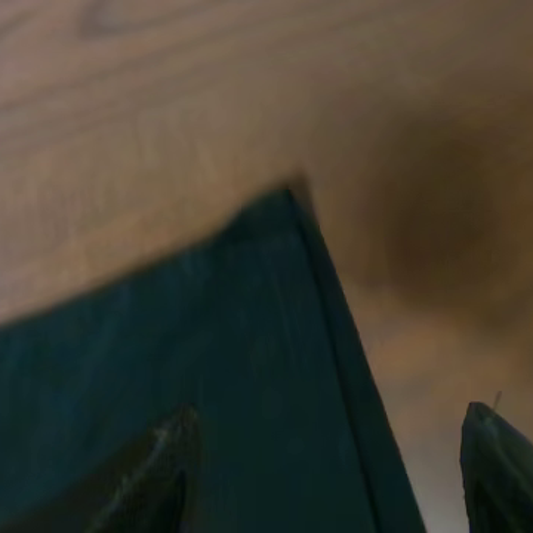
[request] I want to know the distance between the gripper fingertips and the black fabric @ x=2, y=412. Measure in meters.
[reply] 0.213 meters.
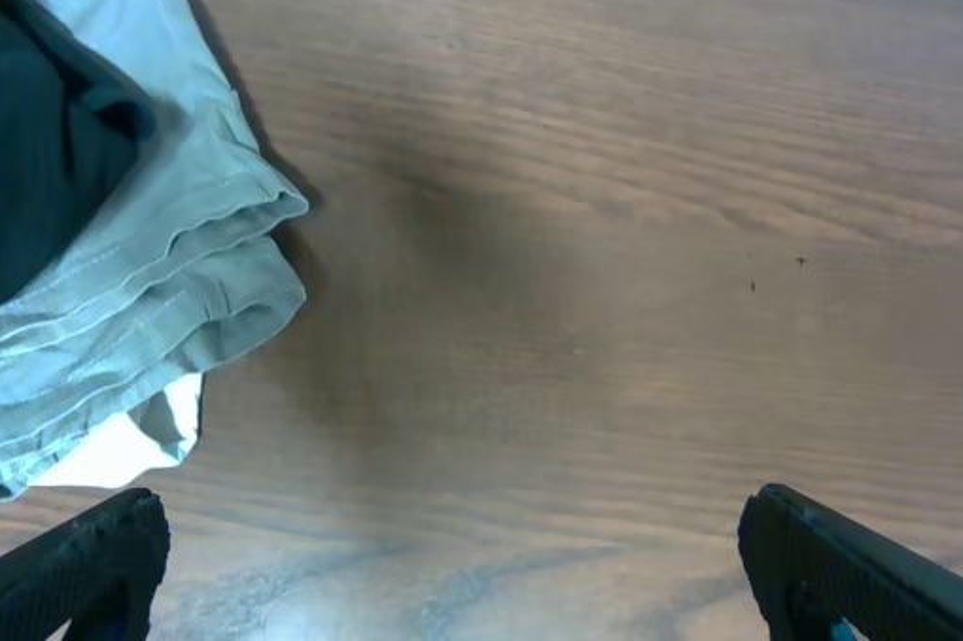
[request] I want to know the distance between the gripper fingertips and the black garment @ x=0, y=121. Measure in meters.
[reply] 0.225 meters.
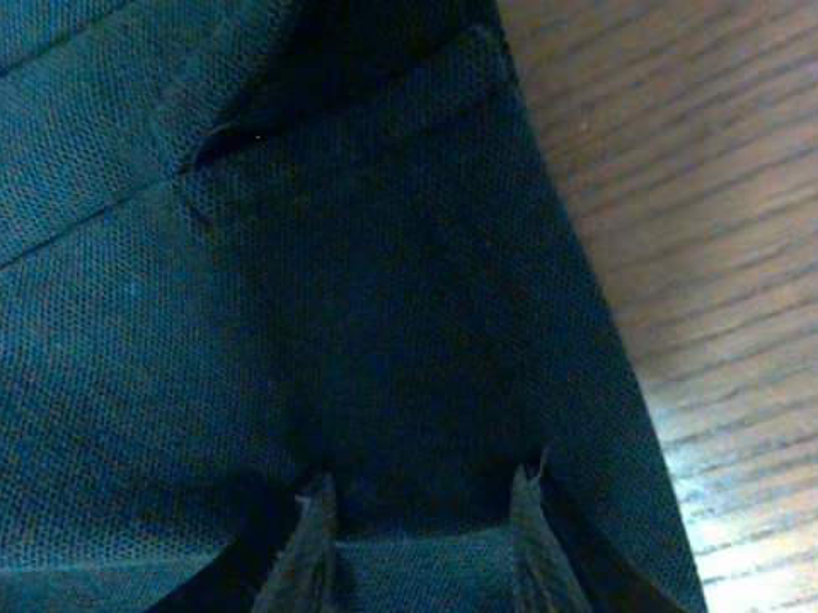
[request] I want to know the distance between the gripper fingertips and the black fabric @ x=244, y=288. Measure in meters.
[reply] 0.047 meters.
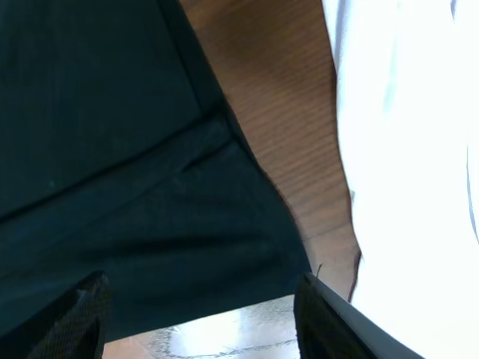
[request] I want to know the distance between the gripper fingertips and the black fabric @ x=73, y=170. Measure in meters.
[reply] 0.184 meters.
